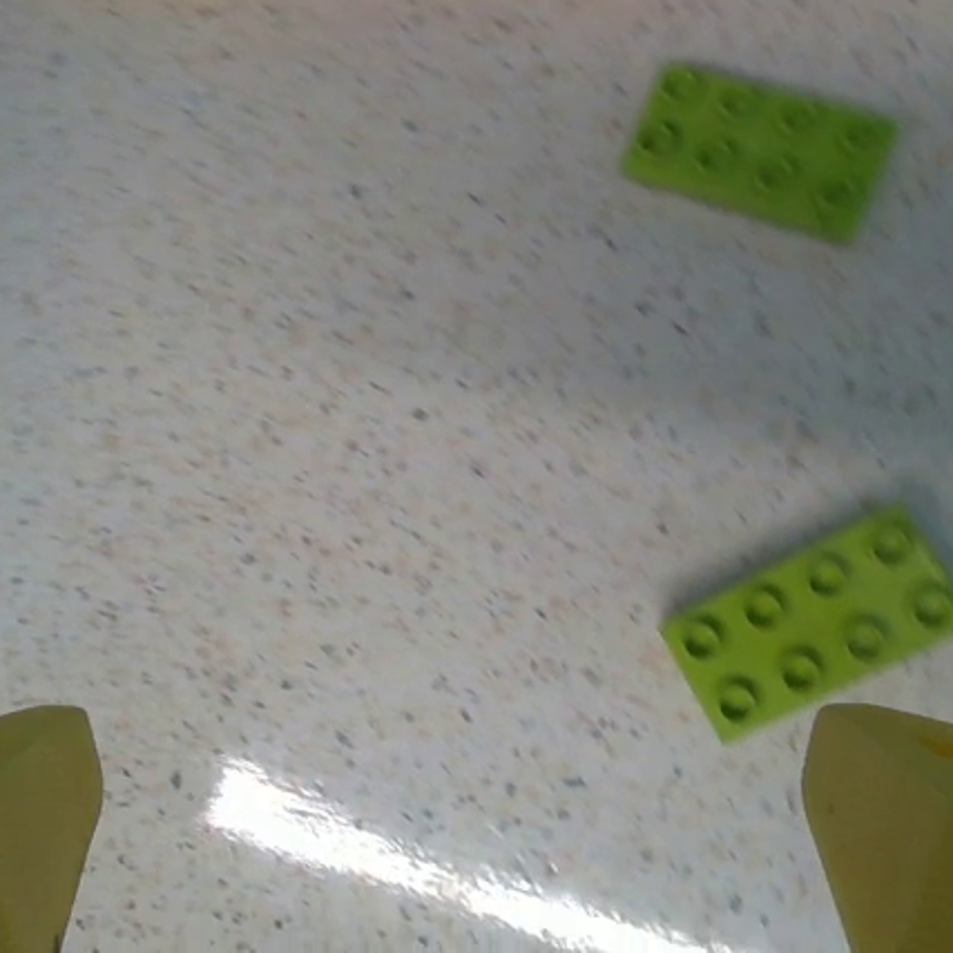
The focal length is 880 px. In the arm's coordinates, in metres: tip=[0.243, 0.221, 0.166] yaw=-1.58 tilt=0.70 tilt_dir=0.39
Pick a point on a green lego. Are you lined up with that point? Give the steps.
Green lego: at (867, 597)
Spot straight below the gripper: (621, 646)
Error right in the image ≈ 0.059 m
Error up in the image ≈ 0.013 m
Image right, in the arm's axes = (cos(yaw), sin(yaw)) = (cos(-1.58), sin(-1.58)) = (-0.009, -1.000)
Image up, in the arm's axes = (-sin(yaw), cos(yaw)) = (1.000, -0.009)
Move = error right · image right + error up · image up = 0.059 · (-0.009, -1.000) + 0.013 · (1.000, -0.009) = (0.012, -0.059) m
New position = tip + move = (0.243, 0.221) + (0.012, -0.059) = (0.255, 0.162) m
Distance to move = √(0.012² + (-0.059)²) = 0.060 m
Lined up (within 0.02 m)? 0.060 ≥ 0.02, so no
